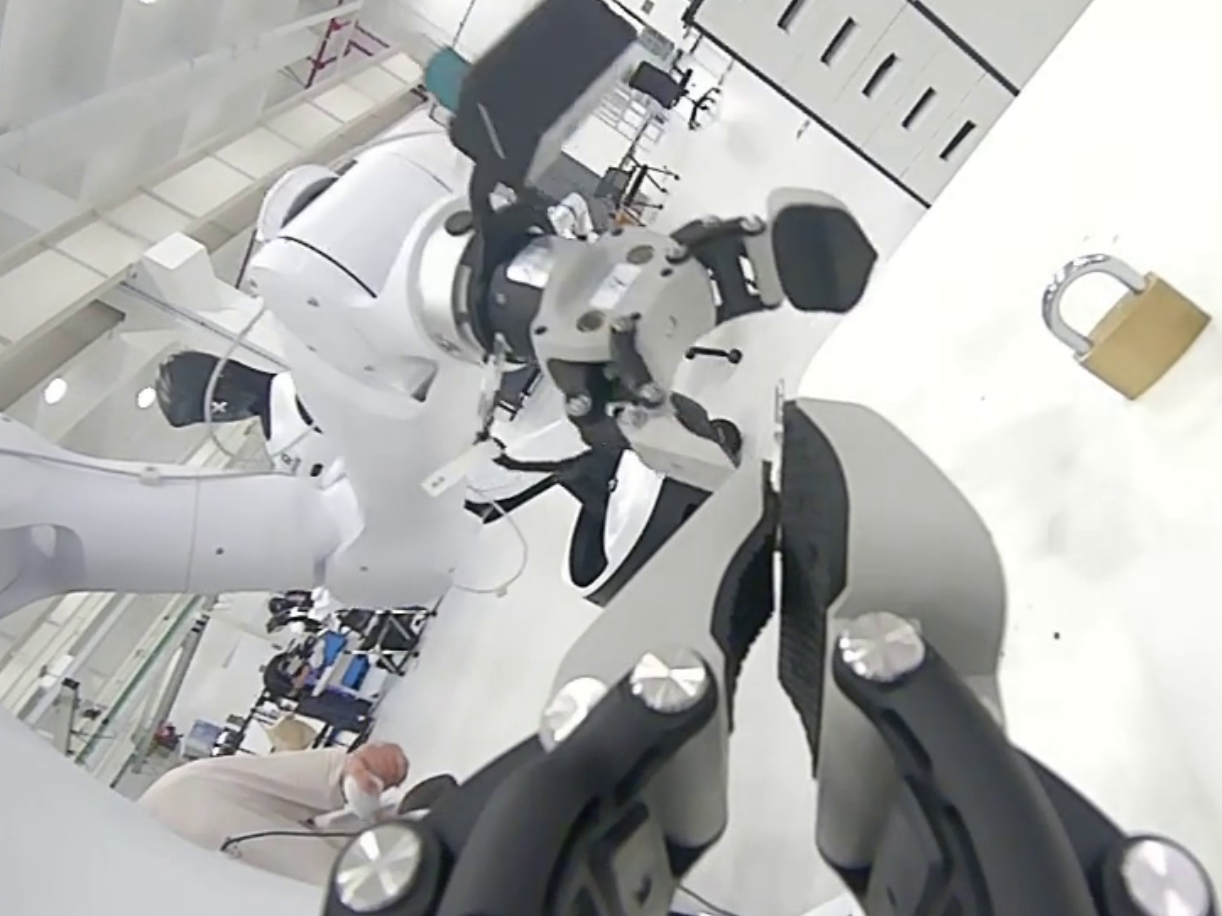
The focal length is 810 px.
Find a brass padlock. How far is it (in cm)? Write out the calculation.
Location: (1148, 332)
Opposite edges: (1081, 363), (1151, 276)
Apparent size = √((1151 − 1081)² + (363 − 276)²) = 112 px
Actual size ≈ 4.1 cm
Depth = focal length × actual size ÷ apparent size = 810 × 4.1 ÷ 112 = 29.7 cm
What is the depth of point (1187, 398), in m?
0.297
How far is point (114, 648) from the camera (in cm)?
452.3
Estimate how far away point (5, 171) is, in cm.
378.1
